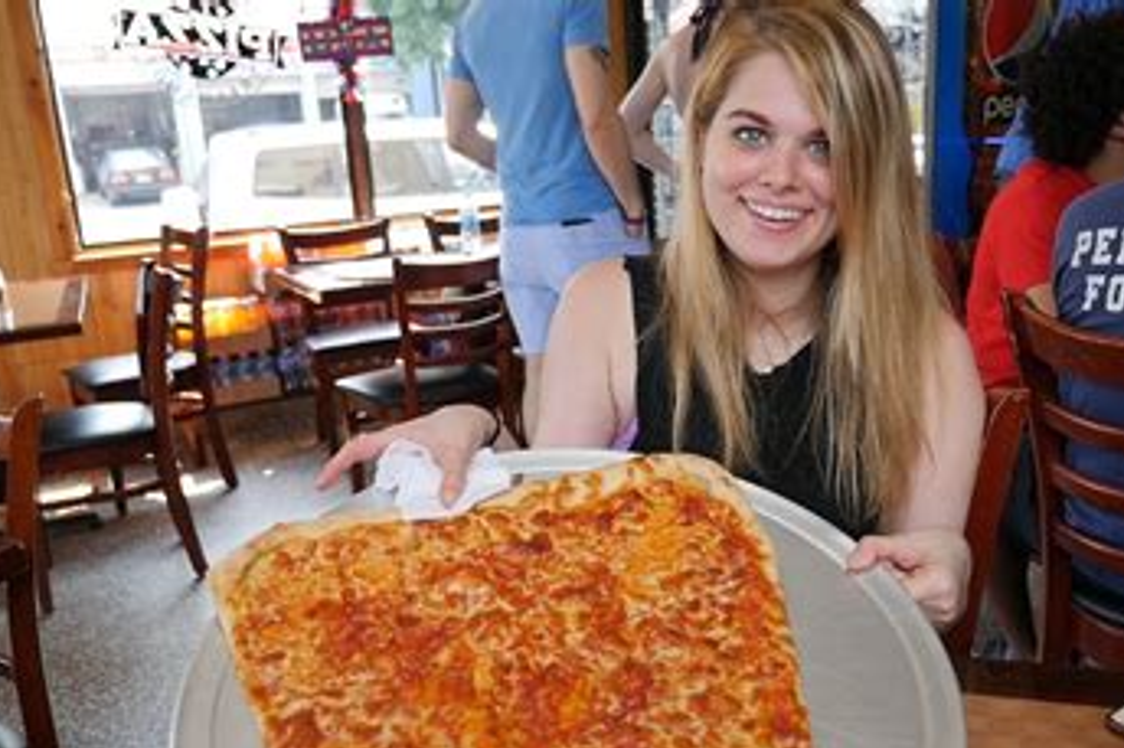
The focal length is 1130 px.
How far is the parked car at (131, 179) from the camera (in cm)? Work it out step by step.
Edges: (95, 177), (177, 177)
Actual span ~ 37.2 cm
Span in pixels = 177 - 95 = 82 px
Depth = focal length * actual span / span in pixels = 1130 * 37.2 / 82 = 512.6 cm
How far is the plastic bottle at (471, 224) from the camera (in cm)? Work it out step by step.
Edges: (468, 196), (471, 253)
Actual span ~ 24.4 cm
Span in pixels = sqrt((471 - 468)**2 + (253 - 196)**2) = 57 px
Depth = focal length * actual span / span in pixels = 1130 * 24.4 / 57 = 483.7 cm
